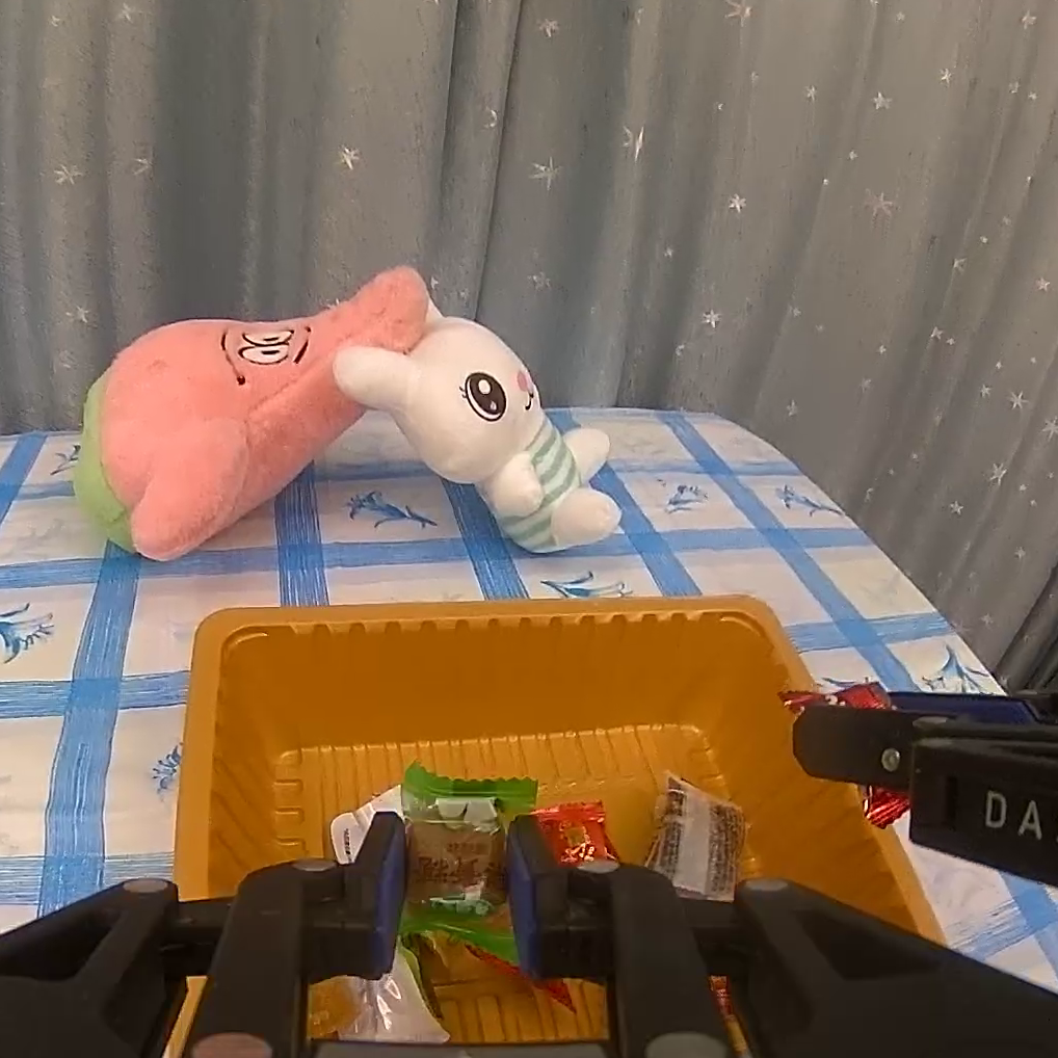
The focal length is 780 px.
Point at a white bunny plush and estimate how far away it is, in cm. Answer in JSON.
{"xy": [466, 404], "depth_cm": 41.2}
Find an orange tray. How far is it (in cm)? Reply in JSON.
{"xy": [310, 710], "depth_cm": 34.8}
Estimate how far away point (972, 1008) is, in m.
0.057
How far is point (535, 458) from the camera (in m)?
0.456
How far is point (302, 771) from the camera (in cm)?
34.8
